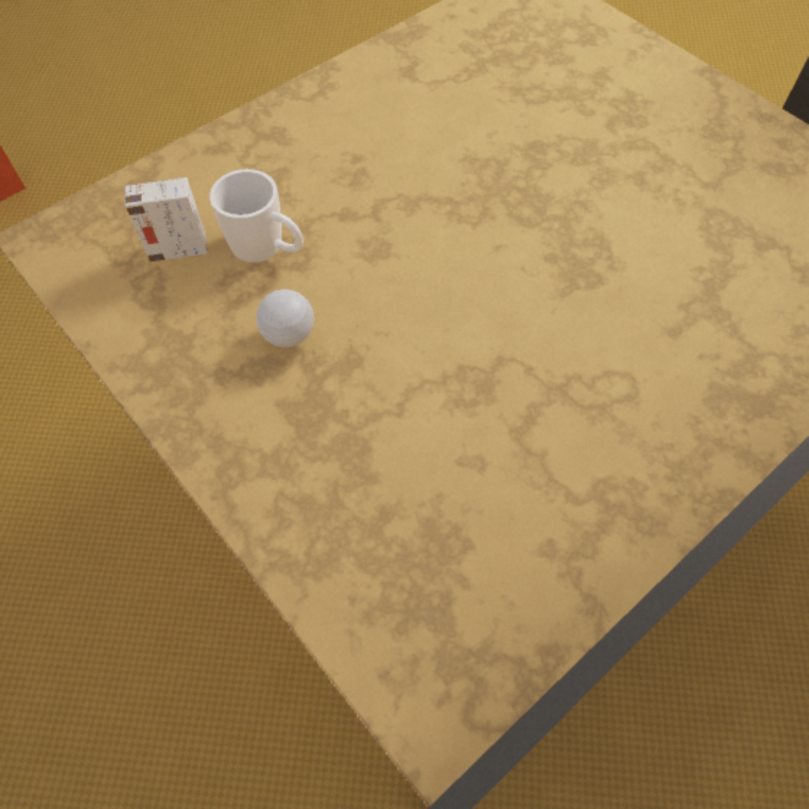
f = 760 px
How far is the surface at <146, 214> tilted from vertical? ~0°
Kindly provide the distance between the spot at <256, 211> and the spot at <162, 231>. ~4.9 in
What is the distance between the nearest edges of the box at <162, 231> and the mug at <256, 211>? ~0.9 in
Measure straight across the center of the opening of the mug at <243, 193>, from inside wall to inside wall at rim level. ~2.8 in
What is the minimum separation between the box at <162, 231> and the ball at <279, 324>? ~5.5 in
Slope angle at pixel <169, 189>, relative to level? ~0°
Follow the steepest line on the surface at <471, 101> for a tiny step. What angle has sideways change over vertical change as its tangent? ~90°
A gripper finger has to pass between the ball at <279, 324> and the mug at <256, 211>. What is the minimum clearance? ~2.8 in
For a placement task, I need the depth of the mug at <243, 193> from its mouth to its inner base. ~3.3 in
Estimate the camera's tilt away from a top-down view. ~30°
